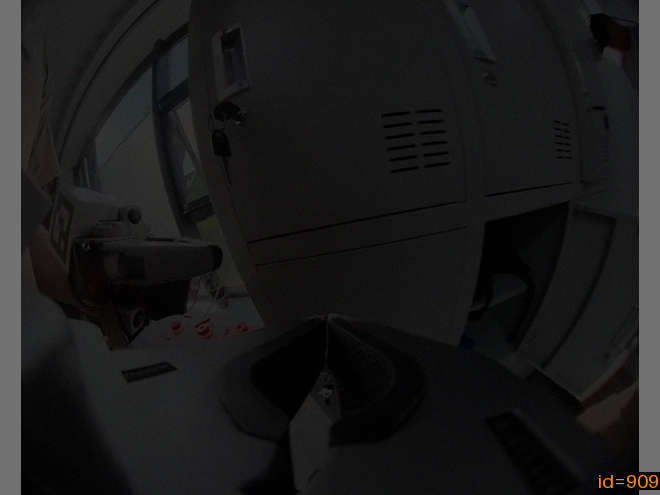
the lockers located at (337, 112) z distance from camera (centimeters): 13
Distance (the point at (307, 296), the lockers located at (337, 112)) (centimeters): 21
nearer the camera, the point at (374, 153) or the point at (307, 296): point at (374, 153)
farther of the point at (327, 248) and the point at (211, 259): point at (327, 248)
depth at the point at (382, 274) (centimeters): 20
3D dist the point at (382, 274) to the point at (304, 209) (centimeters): 12
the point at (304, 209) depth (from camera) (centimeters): 17
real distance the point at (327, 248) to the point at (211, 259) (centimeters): 12
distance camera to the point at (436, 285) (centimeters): 20
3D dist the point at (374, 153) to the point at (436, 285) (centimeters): 18
